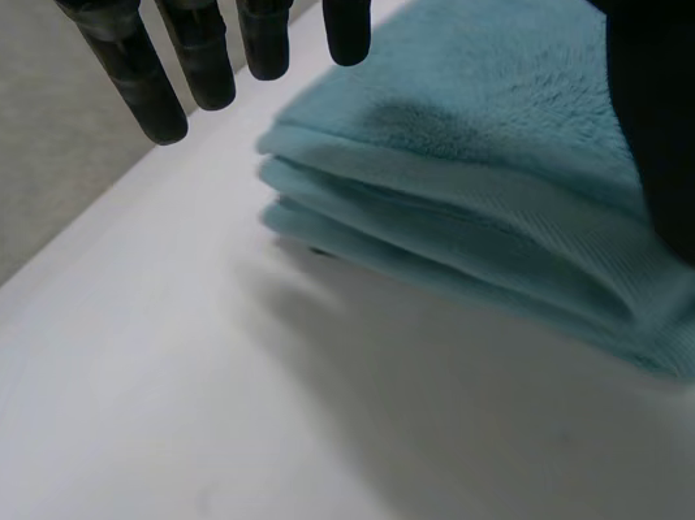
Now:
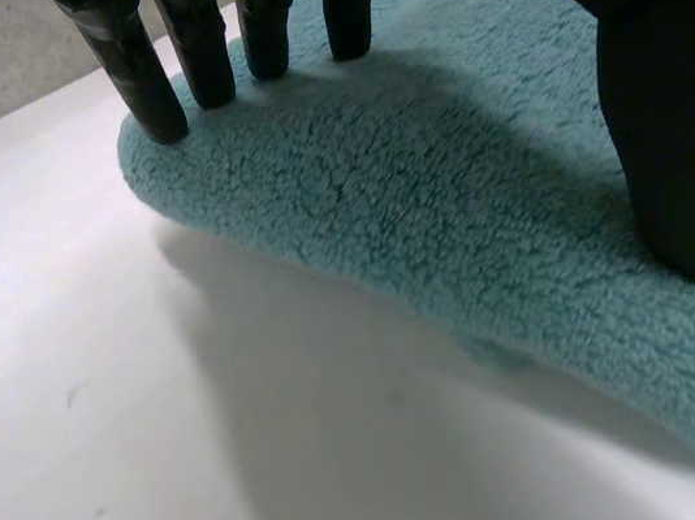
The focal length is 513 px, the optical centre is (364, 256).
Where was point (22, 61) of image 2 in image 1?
[71, 174]
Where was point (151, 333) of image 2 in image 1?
[264, 418]
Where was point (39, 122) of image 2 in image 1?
[98, 226]
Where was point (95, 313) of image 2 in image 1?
[201, 408]
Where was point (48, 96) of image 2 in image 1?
[100, 200]
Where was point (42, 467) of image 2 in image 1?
out of view
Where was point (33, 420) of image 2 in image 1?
out of view
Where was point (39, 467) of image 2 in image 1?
out of view
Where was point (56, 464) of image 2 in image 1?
out of view
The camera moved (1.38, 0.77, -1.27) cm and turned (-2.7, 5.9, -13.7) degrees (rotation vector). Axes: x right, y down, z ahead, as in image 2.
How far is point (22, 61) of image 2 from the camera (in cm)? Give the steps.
Same point in image 1: (71, 174)
Lens distortion: small
Without the rotation = (71, 174) rotated by (2.7, -5.9, 13.7) degrees = (26, 64)
Shift in x = 26 - 22 = 4 px, too small to triangulate
Depth ~ 54.1 cm
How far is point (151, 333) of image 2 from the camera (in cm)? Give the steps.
Same point in image 1: (264, 418)
Lens distortion: small
Without the rotation = (264, 418) rotated by (2.7, -5.9, 13.7) degrees = (176, 361)
Shift in y = 361 - 333 = 28 px
Pixels from centre = 361 - 256 = 105 px
Depth = (focal length * move down - pixels from centre * move ahead) / shift = (513 * 0.77 - 105 * (-1.27)) / 28 = (395.01 - (-133.35)) / 28 = 528.36 / 28 = 18.9 cm
